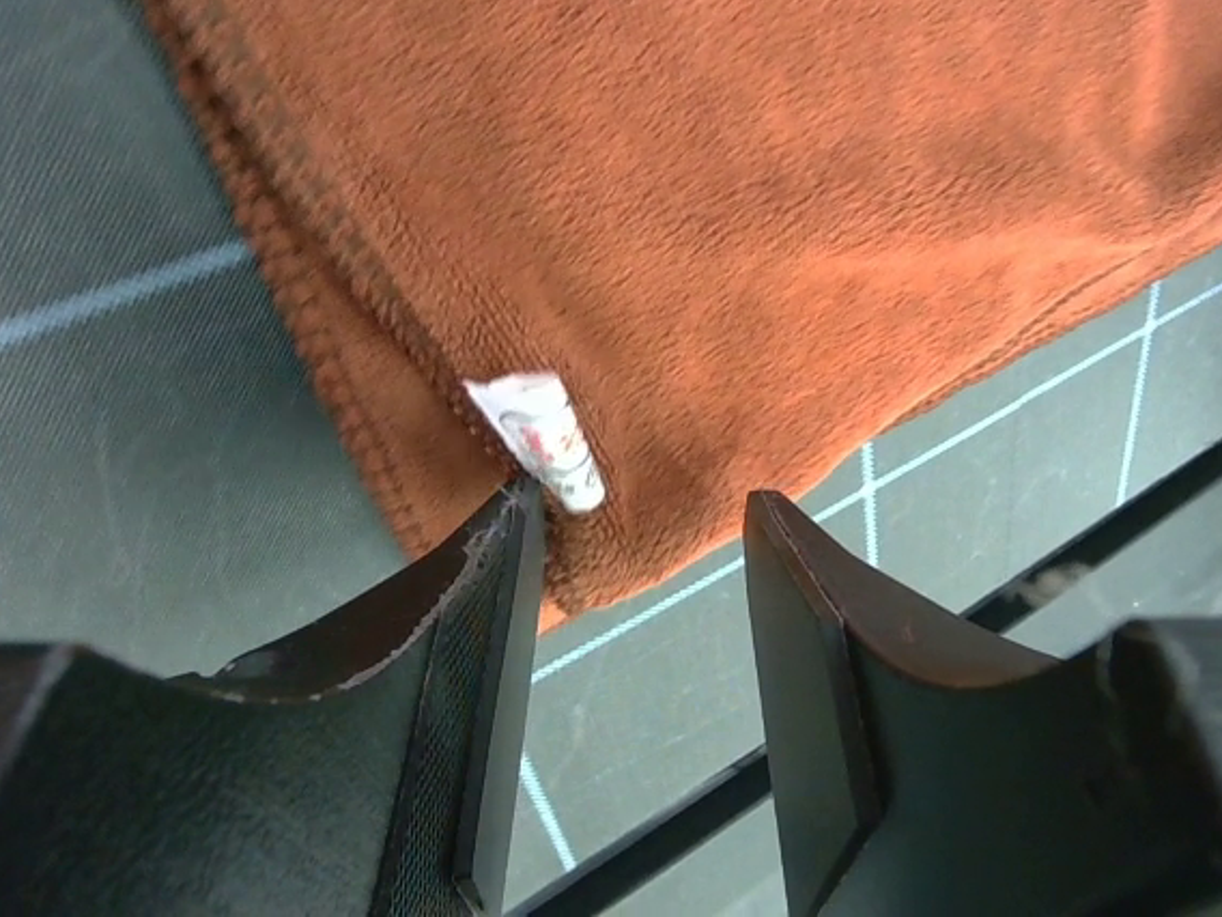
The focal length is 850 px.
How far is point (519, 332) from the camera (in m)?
0.14
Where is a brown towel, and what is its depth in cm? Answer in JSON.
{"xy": [758, 162], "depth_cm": 15.1}
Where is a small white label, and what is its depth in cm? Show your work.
Pixel: (528, 410)
Endpoints: (514, 456), (573, 412)
Apparent size = sqrt((573 - 514)^2 + (456 - 412)^2) = 74 px
True size ≈ 1.2 cm
Distance = focal length * true size / apparent size = 850 * 1.2 / 74 = 13.8 cm
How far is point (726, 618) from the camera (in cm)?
21.0
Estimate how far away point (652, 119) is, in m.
0.14
